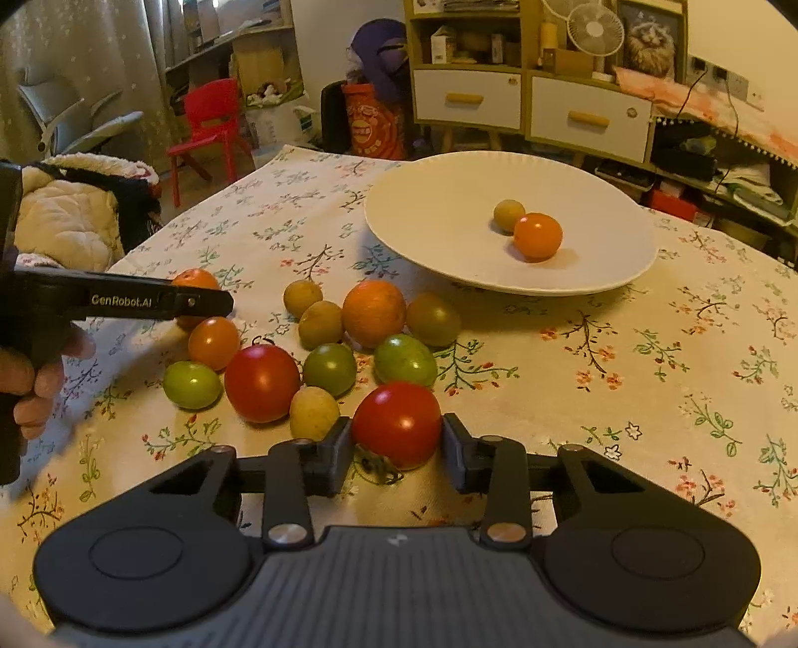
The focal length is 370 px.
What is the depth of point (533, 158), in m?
0.292
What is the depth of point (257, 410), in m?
0.160
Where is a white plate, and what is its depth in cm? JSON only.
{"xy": [430, 210], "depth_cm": 27.3}
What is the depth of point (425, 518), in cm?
13.4
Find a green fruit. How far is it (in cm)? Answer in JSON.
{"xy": [330, 368], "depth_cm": 17.3}
